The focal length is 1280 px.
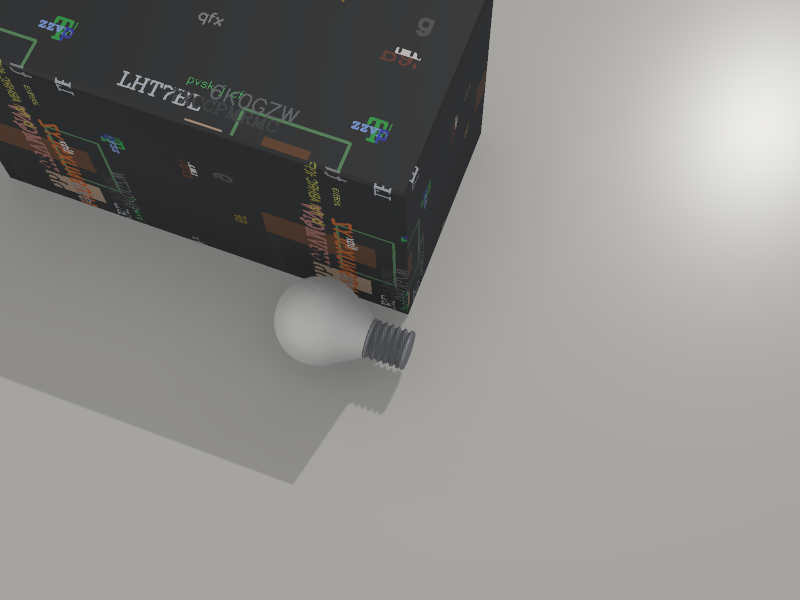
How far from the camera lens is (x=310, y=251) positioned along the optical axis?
36.1 centimetres

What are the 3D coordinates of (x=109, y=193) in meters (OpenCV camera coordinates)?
(-0.086, -0.031, 0.378)

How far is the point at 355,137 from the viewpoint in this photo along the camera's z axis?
0.313 meters

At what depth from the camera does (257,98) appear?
12.50 inches

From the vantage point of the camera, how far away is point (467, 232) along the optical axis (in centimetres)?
38.9

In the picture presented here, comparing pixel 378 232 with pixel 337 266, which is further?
pixel 337 266

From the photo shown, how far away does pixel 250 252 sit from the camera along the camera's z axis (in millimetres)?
379

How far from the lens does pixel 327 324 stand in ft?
1.155

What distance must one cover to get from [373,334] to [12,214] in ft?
0.401

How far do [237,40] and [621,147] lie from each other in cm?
13.5

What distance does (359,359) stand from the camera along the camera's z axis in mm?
374

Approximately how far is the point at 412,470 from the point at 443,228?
0.249ft

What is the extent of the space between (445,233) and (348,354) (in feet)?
0.179

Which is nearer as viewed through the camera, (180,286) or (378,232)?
(378,232)

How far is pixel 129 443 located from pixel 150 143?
8.8cm

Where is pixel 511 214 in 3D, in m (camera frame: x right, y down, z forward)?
(0.034, -0.026, 0.391)

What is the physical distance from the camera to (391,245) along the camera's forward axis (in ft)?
1.104

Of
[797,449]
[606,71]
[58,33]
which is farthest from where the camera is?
[606,71]

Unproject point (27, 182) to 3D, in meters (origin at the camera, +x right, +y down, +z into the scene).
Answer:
(-0.115, -0.036, 0.395)

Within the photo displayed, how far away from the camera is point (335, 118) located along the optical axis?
31.5cm

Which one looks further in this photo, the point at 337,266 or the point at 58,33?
the point at 337,266

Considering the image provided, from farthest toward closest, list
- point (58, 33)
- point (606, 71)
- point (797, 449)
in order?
point (606, 71), point (797, 449), point (58, 33)

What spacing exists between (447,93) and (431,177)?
0.084 feet
